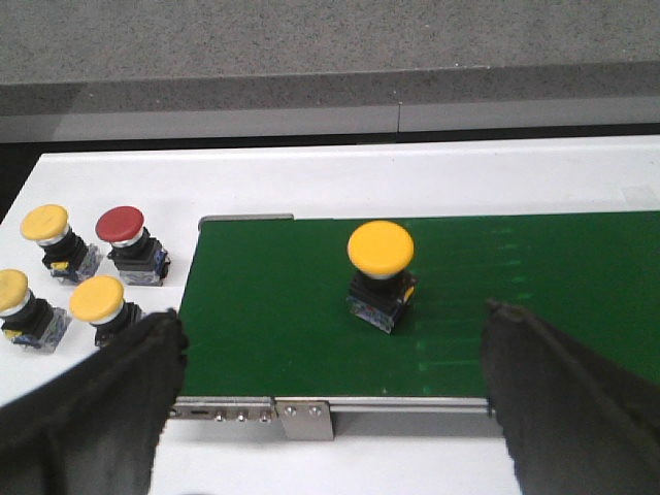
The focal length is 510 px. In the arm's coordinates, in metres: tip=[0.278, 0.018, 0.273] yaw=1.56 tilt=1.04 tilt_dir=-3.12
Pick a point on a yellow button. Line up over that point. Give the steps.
Yellow button: at (382, 246)
Spot straight below the gripper: below the picture
Error right in the picture ≈ 0.029 m
Error up in the picture ≈ 0.138 m
Picture right, in the arm's axes = (cos(yaw), sin(yaw)) = (cos(1.56), sin(1.56)) = (0.011, 1.000)
Picture up, in the arm's axes = (-sin(yaw), cos(yaw)) = (-1.000, 0.011)
Move = error right × picture right + error up × picture up = 0.029 × (0.011, 1.000) + 0.138 × (-1.000, 0.011) = (-0.138, 0.031) m
Goal = tip + move = (0.278, 0.018) + (-0.138, 0.031) = (0.140, 0.049) m
Distance to move = √((-0.138)² + 0.031²) = 0.141 m
Lined up before moving (within 0.02 m)? 0.141 ≥ 0.02, so no
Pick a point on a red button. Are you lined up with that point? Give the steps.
Red button: at (120, 224)
Spot straight below the gripper: below the picture
Error right in the picture ≈ -0.173 m
Error up in the picture ≈ 0.211 m
Picture right, in the arm's axes = (cos(yaw), sin(yaw)) = (cos(1.56), sin(1.56)) = (0.011, 1.000)
Picture up, in the arm's axes = (-sin(yaw), cos(yaw)) = (-1.000, 0.011)
Move = error right × picture right + error up × picture up = -0.173 × (0.011, 1.000) + 0.211 × (-1.000, 0.011) = (-0.213, -0.171) m
Goal = tip + move = (0.278, 0.018) + (-0.213, -0.171) = (0.065, -0.153) m
Distance to move = √((-0.213)² + (-0.171)²) = 0.273 m
Lined up (within 0.02 m)? 0.273 ≥ 0.02, so no
